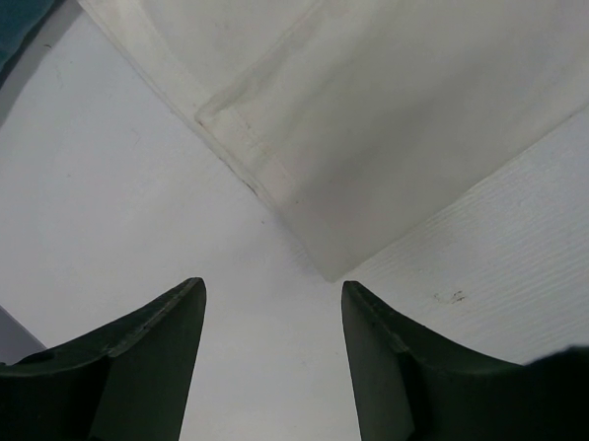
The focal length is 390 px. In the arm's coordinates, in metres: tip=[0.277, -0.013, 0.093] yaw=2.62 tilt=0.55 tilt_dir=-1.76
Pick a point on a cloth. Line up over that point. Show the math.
Cloth: at (360, 113)
Where the gripper would land: (304, 224)
Gap right in the picture: about 0.028 m
Gap up in the picture: about 0.061 m
Picture right, in the arm's axes = (cos(yaw), sin(yaw)) = (cos(2.62), sin(2.62)) = (-0.867, 0.498)
Picture up, in the arm's axes = (-sin(yaw), cos(yaw)) = (-0.498, -0.867)
Move = gap right * picture right + gap up * picture up = 0.028 * (-0.867, 0.498) + 0.061 * (-0.498, -0.867) = (-0.055, -0.039) m
Target = tip + move = (0.277, -0.013) + (-0.055, -0.039) = (0.222, -0.052) m
Length of the move = sqrt((-0.055)^2 + (-0.039)^2) = 0.067 m
Already lined up (within 0.02 m)? 0.067 >= 0.02, so no
